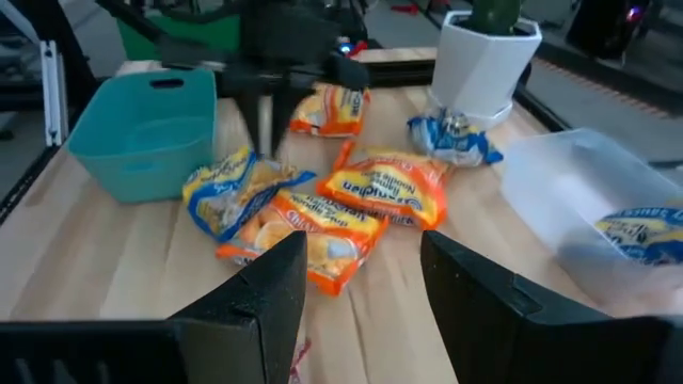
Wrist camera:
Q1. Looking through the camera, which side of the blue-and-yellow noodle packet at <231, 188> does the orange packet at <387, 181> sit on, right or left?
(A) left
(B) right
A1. B

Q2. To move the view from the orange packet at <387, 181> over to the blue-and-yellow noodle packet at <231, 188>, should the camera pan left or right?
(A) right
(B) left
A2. B

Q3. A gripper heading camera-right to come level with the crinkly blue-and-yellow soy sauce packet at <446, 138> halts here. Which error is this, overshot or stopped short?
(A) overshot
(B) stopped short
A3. B

